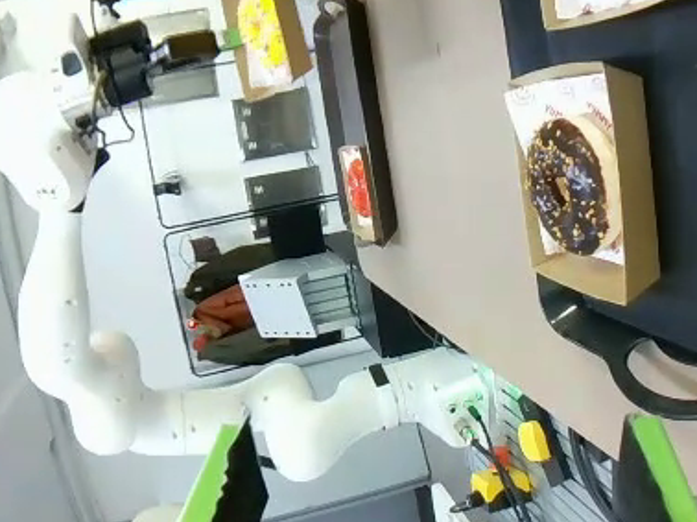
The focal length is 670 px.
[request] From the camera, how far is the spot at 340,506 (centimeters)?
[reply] ~477.0cm
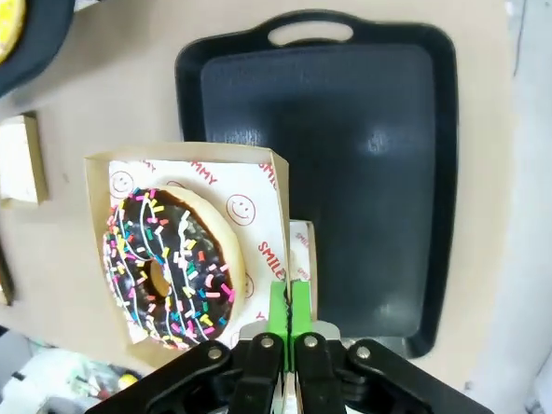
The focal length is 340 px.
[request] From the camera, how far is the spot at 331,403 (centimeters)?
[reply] ~7.4cm
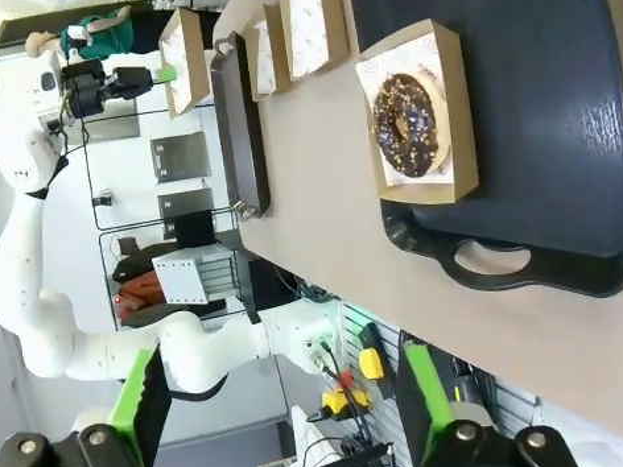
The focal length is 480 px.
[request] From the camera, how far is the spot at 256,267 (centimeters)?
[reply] ~185.5cm
